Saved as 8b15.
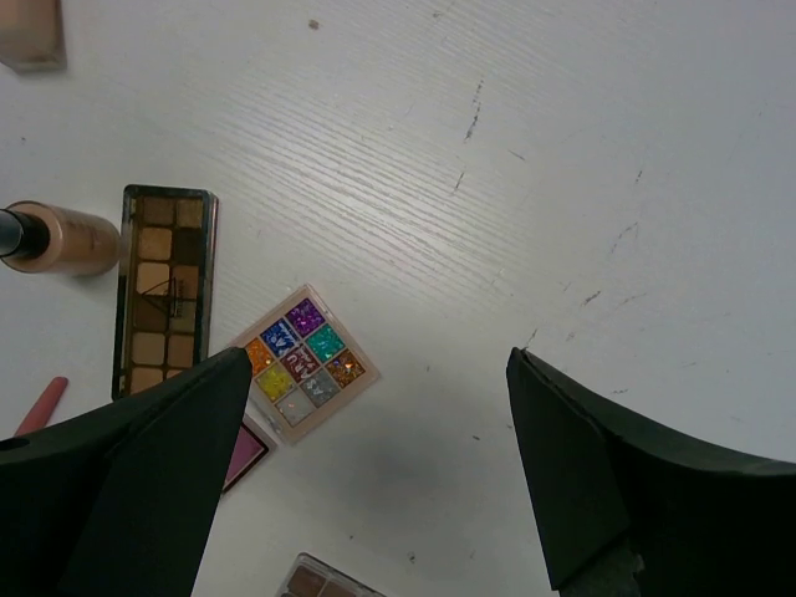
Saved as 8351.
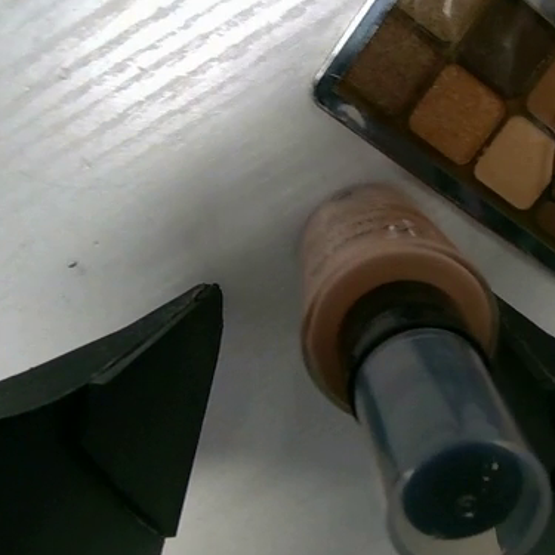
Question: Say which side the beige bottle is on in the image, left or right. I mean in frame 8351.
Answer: right

